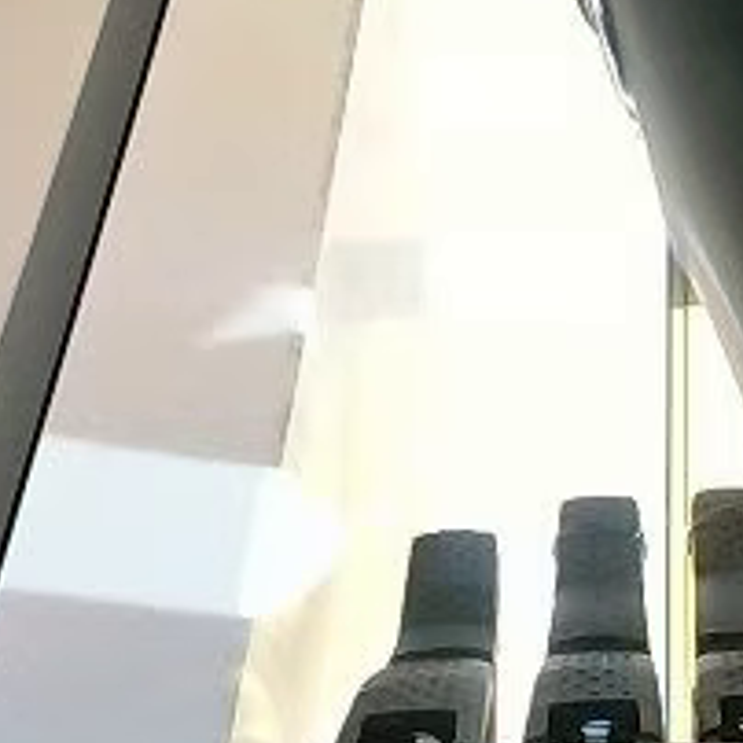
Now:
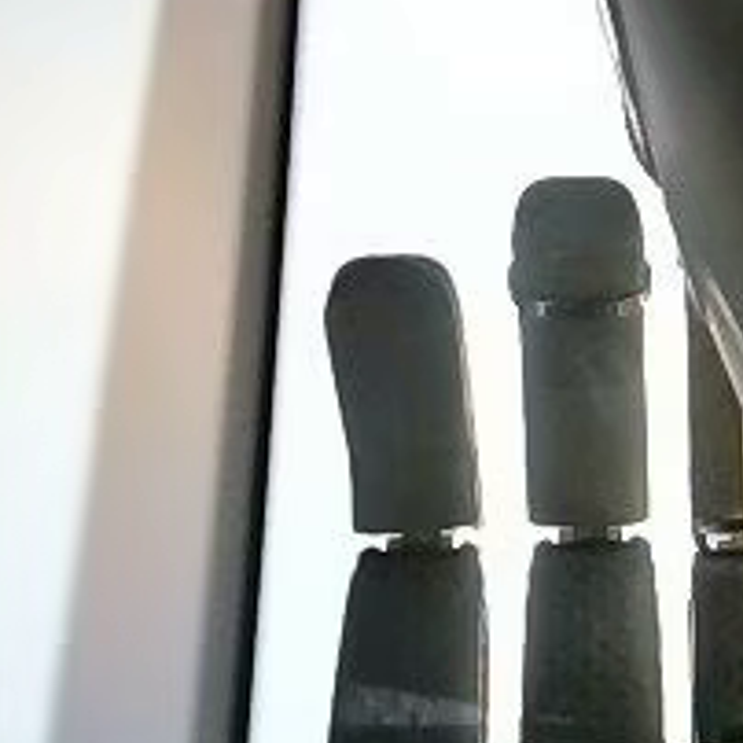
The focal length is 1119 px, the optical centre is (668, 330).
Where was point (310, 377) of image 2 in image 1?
[78, 473]
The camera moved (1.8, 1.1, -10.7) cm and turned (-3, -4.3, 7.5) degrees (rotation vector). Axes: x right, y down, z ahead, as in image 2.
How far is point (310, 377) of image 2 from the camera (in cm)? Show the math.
Same point in image 1: (78, 473)
Lens distortion: small
Without the rotation = (78, 473) rotated by (3, 4.3, -7.5) degrees = (203, 477)
Parallax in x = 203 - 310 = -107 px
Pixels from centre = 203 - 668 = -465 px
Depth = (focal length × move right - pixels from centre × move ahead) / parallax = (1119 × 1.8 - (-465) × (-10.7)) / (-107) = (2014.2 - 4975.5) / (-107) = -2961.3 / (-107) = 27.7 cm
